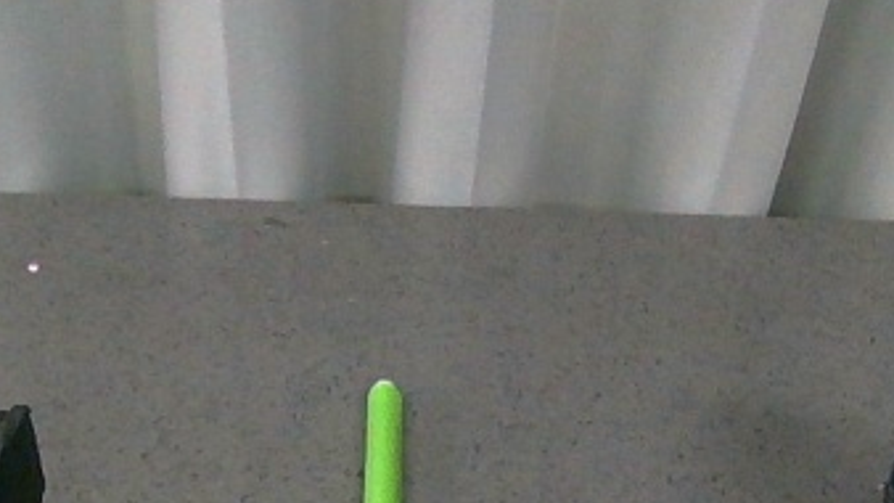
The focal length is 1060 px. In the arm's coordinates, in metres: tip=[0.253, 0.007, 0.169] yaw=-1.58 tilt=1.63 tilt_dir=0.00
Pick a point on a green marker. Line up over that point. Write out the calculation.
Green marker: pixel (384, 469)
Going straight down, the gripper lands: below the image
Offset right in the image ≈ 0.007 m
Offset up in the image ≈ 0.282 m
Image right, in the arm's axes = (cos(yaw), sin(yaw)) = (cos(-1.58), sin(-1.58)) = (-0.009, -1.000)
Image up, in the arm's axes = (-sin(yaw), cos(yaw)) = (1.000, -0.009)
Move = offset right * image right + offset up * image up = 0.007 * (-0.009, -1.000) + 0.282 * (1.000, -0.009) = (0.282, -0.010) m
New position = tip + move = (0.253, 0.007) + (0.282, -0.010) = (0.535, -0.003) m
Length of the move = sqrt(0.282^2 + (-0.010)^2) = 0.282 m
Lined up before moving (within 0.02 m)? 0.282 >= 0.02, so no
